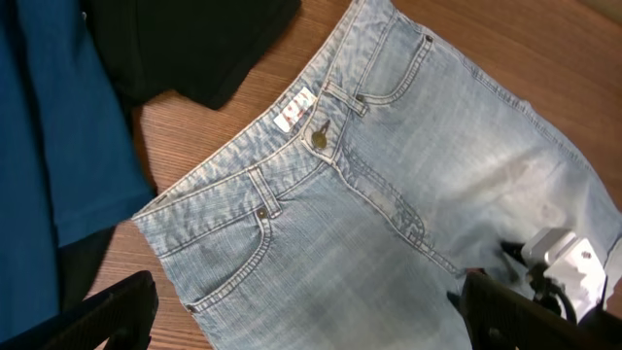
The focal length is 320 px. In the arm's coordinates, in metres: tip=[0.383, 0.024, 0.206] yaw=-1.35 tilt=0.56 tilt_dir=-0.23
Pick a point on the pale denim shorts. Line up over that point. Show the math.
Pale denim shorts: pixel (318, 236)
Spot straight below the gripper: (249, 219)
Offset right in the picture ~ 0.069 m
Offset up in the picture ~ -0.020 m
Picture right, in the arm's axes = (cos(yaw), sin(yaw)) = (cos(-1.35), sin(-1.35)) = (0.219, -0.976)
Picture up, in the arm's axes = (-sin(yaw), cos(yaw)) = (0.976, 0.219)
Move = offset right * picture right + offset up * picture up = 0.069 * (0.219, -0.976) + (-0.020) * (0.976, 0.219) = (-0.004, -0.072) m
Target = tip + move = (0.383, 0.024) + (-0.004, -0.072) = (0.379, -0.048) m
Distance to move = sqrt((-0.004)**2 + (-0.072)**2) = 0.072 m
Lined up already (within 0.02 m)? 0.072 >= 0.02, so no
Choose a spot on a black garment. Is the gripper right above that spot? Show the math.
Black garment: pixel (182, 45)
Spot straight below the gripper: (249, 219)
Offset right in the picture ~ -0.066 m
Offset up in the picture ~ 0.159 m
Picture right, in the arm's axes = (cos(yaw), sin(yaw)) = (cos(-1.35), sin(-1.35)) = (0.219, -0.976)
Picture up, in the arm's axes = (-sin(yaw), cos(yaw)) = (0.976, 0.219)
Move = offset right * picture right + offset up * picture up = -0.066 * (0.219, -0.976) + 0.159 * (0.976, 0.219) = (0.141, 0.099) m
Target = tip + move = (0.383, 0.024) + (0.141, 0.099) = (0.524, 0.123) m
Distance to move = sqrt(0.141**2 + 0.099**2) = 0.172 m
Lined up (within 0.02 m)? 0.172 >= 0.02, so no
